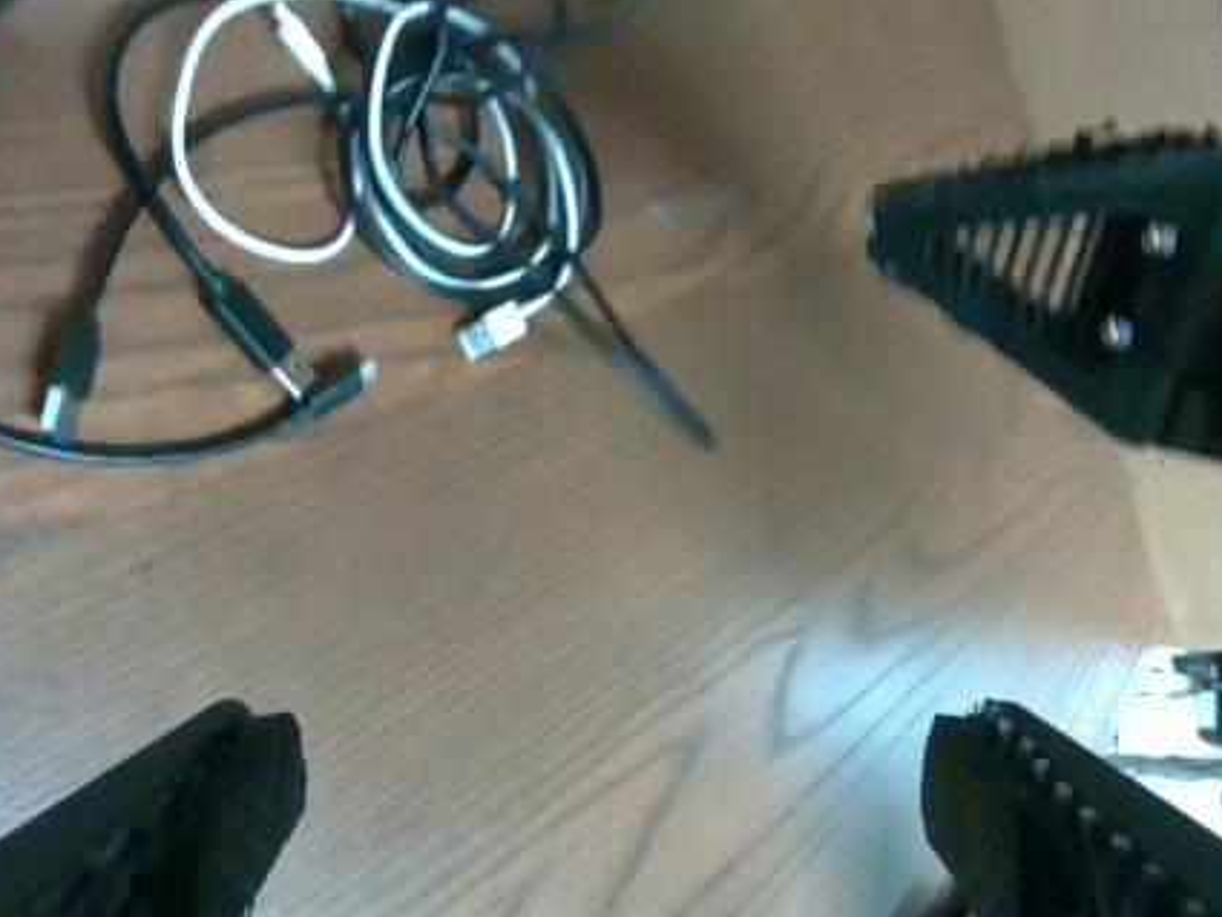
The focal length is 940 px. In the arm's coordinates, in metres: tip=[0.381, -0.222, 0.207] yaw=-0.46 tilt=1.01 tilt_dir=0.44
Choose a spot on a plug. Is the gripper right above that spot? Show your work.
Plug: pixel (501, 326)
Going straight down, the gripper lands at: (40, 704)
Offset right in the image: about 0.136 m
Offset up in the image: about 0.140 m
Image right, in the arm's axes = (cos(yaw), sin(yaw)) = (cos(-0.46), sin(-0.46)) = (0.896, -0.444)
Image up, in the arm's axes = (-sin(yaw), cos(yaw)) = (0.444, 0.896)
Move = offset right * image right + offset up * image up = 0.136 * (0.896, -0.444) + 0.140 * (0.444, 0.896) = (0.184, 0.065) m
New position = tip + move = (0.381, -0.222) + (0.184, 0.065) = (0.565, -0.157) m
Distance to move = sqrt(0.184^2 + 0.065^2) = 0.195 m
Lined up (within 0.02 m)? 0.195 >= 0.02, so no
